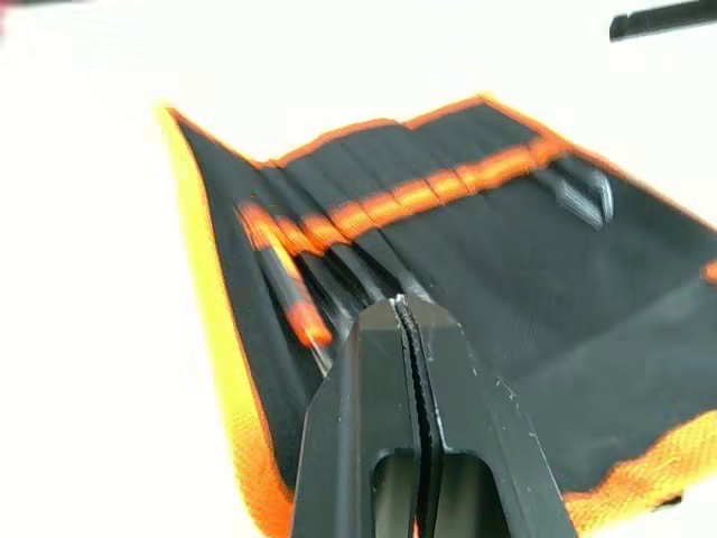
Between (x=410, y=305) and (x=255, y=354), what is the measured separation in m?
0.05

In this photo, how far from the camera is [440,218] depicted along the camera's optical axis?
171 mm

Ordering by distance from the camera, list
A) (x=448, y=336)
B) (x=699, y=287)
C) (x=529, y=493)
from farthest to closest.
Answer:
(x=699, y=287) > (x=448, y=336) > (x=529, y=493)

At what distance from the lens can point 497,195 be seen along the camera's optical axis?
0.616 feet

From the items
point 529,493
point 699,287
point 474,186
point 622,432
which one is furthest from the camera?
point 474,186

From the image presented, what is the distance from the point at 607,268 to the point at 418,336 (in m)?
0.11

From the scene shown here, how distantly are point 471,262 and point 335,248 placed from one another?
0.05 metres

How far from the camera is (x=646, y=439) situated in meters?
0.10

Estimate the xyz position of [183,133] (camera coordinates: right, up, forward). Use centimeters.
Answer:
(-8.1, 6.1, 20.3)

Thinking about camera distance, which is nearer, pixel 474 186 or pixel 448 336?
pixel 448 336

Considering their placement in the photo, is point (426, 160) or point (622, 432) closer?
point (622, 432)

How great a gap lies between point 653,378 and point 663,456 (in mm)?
25

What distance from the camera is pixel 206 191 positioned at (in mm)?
165

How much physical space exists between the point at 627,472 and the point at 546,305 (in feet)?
0.18

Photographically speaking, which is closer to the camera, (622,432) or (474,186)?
(622,432)

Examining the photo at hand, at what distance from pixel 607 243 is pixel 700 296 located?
1.33 inches

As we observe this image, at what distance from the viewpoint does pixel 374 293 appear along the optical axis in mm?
136

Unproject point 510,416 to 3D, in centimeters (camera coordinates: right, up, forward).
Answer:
(2.1, -2.1, 6.1)

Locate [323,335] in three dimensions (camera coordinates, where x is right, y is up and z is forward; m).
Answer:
(-0.010, -0.018, 0.120)

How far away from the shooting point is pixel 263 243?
14.6cm

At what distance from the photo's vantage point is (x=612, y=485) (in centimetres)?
9.6

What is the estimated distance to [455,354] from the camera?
0.07 m

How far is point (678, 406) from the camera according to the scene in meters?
0.11
